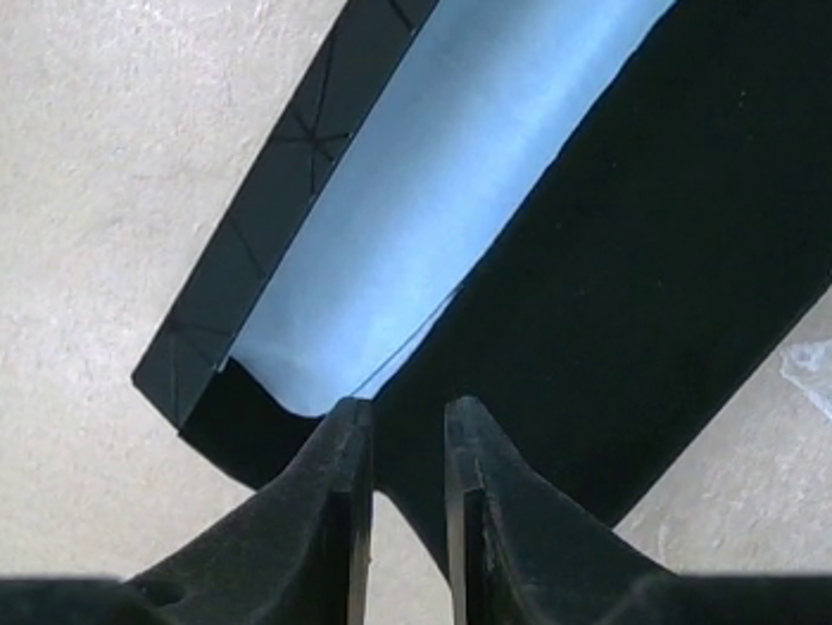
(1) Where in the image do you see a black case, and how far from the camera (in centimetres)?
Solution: 709,188, 19 cm
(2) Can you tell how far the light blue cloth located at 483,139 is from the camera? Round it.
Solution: 21 cm
